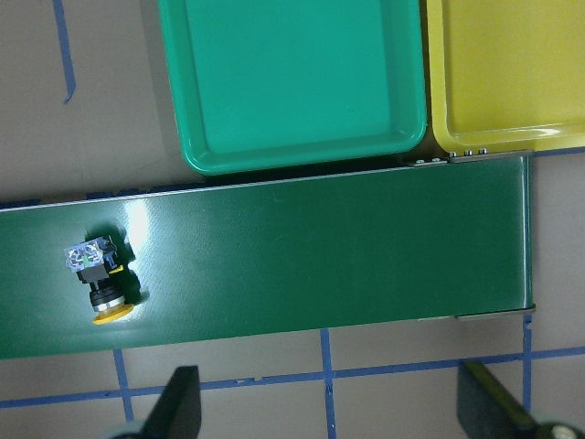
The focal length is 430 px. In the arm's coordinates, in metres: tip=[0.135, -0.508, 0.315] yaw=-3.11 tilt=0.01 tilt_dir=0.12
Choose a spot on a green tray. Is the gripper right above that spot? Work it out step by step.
Green tray: pixel (283, 82)
Going straight down, the gripper lands at: (308, 250)
Offset right in the image ≈ -0.022 m
Offset up in the image ≈ 0.170 m
Image right, in the arm's axes = (cos(yaw), sin(yaw)) = (cos(-3.11), sin(-3.11)) = (-1.000, -0.032)
Image up, in the arm's axes = (-sin(yaw), cos(yaw)) = (0.032, -1.000)
Move = offset right · image right + offset up · image up = -0.022 · (-1.000, -0.032) + 0.170 · (0.032, -1.000) = (0.027, -0.169) m
New position = tip + move = (0.135, -0.508) + (0.027, -0.169) = (0.162, -0.677) m
Length of the move = √(0.027² + (-0.169)²) = 0.171 m
Lined up (within 0.02 m)? 0.171 ≥ 0.02, so no
